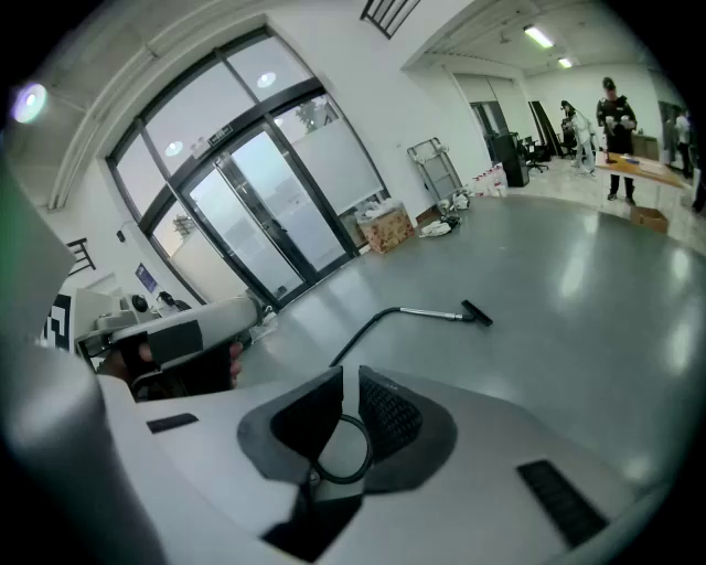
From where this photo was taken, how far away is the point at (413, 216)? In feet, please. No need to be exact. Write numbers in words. Eight feet
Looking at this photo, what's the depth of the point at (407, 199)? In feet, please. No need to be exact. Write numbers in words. Seven feet
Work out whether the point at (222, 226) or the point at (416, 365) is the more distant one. The point at (222, 226)
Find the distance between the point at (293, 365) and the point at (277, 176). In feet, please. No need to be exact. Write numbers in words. Seven feet
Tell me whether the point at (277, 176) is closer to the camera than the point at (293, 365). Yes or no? No
